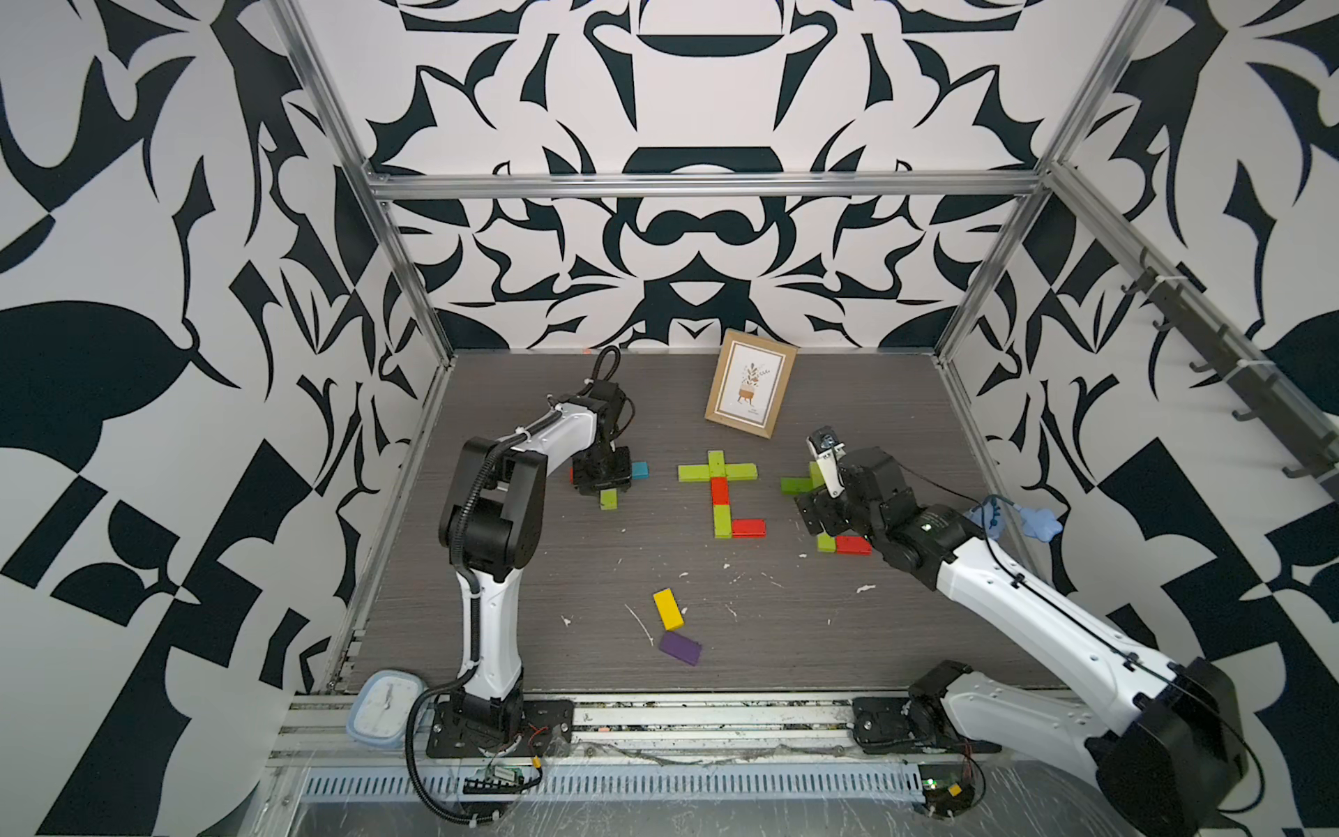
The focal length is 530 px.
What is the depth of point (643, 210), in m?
1.00
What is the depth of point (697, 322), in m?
1.22
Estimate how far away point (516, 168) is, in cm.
93.7
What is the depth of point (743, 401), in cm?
107.0
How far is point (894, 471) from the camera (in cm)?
61.0
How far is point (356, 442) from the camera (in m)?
0.95
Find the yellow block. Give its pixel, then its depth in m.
(667, 606), 0.859 m
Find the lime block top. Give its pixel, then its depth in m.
(692, 473), 1.011 m
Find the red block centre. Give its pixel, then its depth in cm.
(720, 488), 101.2 cm
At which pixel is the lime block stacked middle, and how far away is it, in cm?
(716, 461), 102.7 cm
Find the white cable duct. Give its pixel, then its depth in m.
(392, 785), 0.718 m
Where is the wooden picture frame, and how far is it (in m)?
(752, 379), 1.055 m
